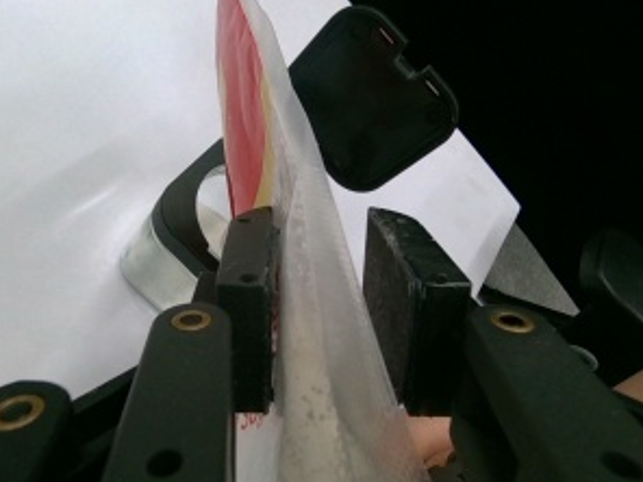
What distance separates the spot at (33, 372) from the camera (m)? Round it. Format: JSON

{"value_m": 0.21}

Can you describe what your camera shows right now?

A translucent plastic bag with red and yellow printing stands between two black gripper jaws. Behind it are a pale container with a black rim and a flat black piece that looks like a lid, over a white surface. The upper right of the view is very dark.

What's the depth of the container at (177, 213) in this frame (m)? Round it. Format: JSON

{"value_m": 0.20}

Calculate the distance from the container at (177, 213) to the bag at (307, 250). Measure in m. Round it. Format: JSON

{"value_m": 0.12}

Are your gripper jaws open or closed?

Open

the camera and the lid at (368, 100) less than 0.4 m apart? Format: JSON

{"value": true}

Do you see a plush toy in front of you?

No, there isn't one.

